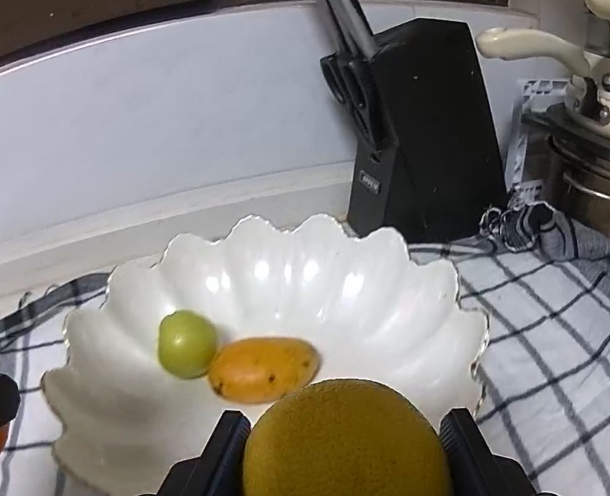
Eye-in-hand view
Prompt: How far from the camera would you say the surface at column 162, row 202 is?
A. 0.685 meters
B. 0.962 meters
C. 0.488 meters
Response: C

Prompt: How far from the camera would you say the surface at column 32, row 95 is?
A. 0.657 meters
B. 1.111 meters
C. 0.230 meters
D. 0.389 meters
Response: D

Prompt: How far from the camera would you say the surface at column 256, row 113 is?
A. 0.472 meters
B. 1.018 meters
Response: A

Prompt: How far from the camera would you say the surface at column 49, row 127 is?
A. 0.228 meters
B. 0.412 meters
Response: B

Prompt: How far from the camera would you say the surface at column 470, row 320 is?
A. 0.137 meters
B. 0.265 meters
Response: B

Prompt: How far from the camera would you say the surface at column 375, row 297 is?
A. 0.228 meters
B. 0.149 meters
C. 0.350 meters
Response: C

